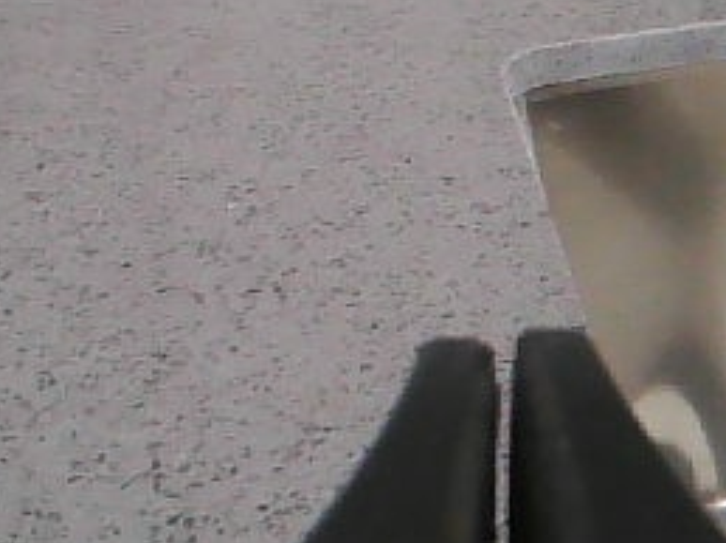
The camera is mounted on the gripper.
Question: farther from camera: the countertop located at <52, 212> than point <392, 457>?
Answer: Yes

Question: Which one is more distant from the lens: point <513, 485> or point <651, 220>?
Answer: Point <651, 220>

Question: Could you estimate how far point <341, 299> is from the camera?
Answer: 343mm

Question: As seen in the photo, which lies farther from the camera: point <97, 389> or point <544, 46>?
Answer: Point <544, 46>

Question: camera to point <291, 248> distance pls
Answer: 366mm

